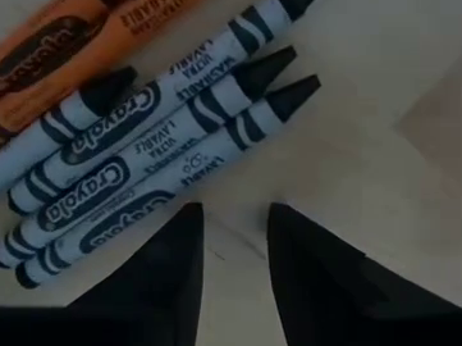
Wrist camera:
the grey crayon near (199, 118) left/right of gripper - left
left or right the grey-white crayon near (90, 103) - left
